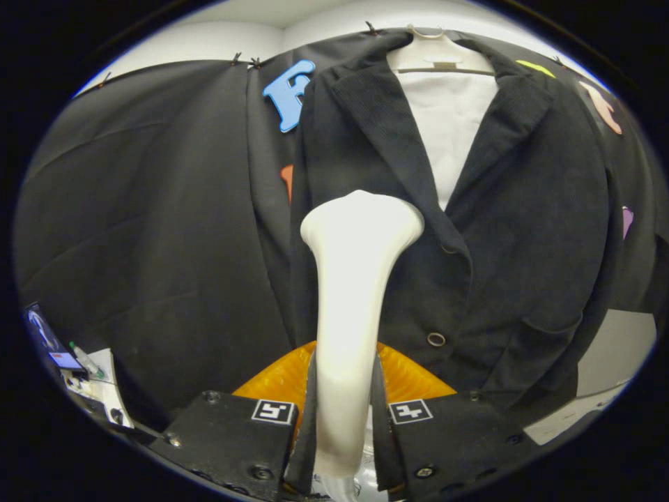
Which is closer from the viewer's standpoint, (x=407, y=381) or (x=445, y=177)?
(x=407, y=381)

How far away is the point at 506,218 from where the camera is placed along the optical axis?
16.0cm

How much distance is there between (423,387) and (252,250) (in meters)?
0.94

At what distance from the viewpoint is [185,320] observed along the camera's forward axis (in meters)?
0.72

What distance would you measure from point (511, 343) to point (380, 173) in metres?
0.26

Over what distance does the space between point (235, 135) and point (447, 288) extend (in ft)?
3.22

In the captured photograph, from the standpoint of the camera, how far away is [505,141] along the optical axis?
5.11 inches

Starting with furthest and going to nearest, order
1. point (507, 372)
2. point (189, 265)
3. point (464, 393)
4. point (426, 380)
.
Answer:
point (189, 265) → point (507, 372) → point (426, 380) → point (464, 393)

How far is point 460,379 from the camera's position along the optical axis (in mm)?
208

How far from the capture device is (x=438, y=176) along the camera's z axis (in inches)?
7.79

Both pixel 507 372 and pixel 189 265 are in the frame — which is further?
pixel 189 265

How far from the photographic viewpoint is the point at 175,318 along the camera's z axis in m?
0.69

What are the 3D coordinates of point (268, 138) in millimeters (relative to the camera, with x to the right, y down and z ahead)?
(-287, -547, 810)

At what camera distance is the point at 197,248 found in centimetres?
73.2

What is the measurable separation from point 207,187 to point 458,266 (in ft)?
2.79

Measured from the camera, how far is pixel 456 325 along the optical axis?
0.20 m

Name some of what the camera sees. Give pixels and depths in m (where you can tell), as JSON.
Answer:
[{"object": "pale plain wall", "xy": [230, 35]}, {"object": "white hanger", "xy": [442, 52]}, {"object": "small lit screen", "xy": [52, 345]}, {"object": "dark jacket", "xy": [523, 230], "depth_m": 0.153}]

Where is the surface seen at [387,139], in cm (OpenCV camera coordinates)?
(5.0, -12.6, 18.9)
